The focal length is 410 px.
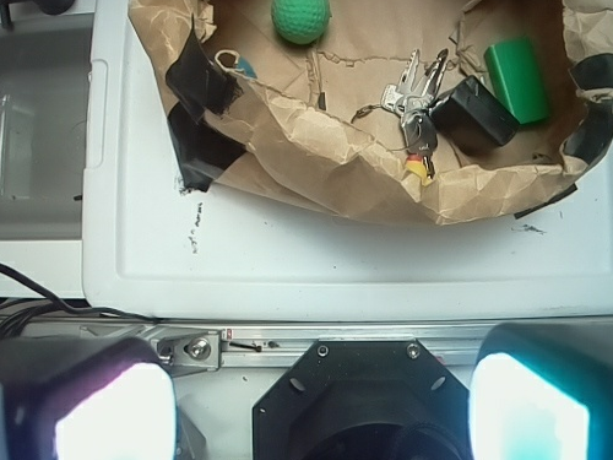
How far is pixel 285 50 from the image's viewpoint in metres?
0.294

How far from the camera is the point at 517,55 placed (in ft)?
0.866

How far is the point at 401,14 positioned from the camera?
0.291 m

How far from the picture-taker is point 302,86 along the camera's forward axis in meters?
0.291

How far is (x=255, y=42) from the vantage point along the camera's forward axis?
295 mm

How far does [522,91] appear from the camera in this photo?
0.261m

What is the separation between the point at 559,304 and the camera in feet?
0.919

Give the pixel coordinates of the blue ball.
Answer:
[244, 66]

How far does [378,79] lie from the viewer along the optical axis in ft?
0.946
